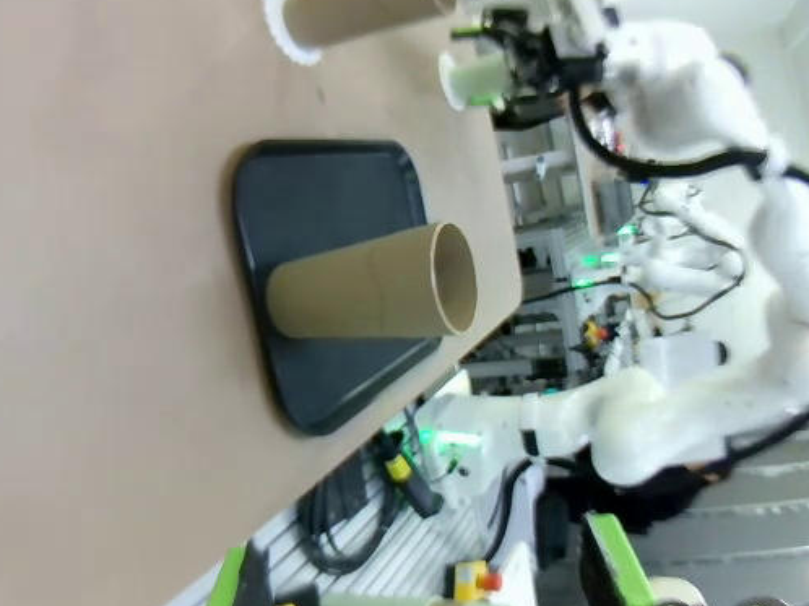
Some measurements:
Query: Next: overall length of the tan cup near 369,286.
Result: 172 mm.
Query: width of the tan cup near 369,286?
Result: Roughly 72 mm.
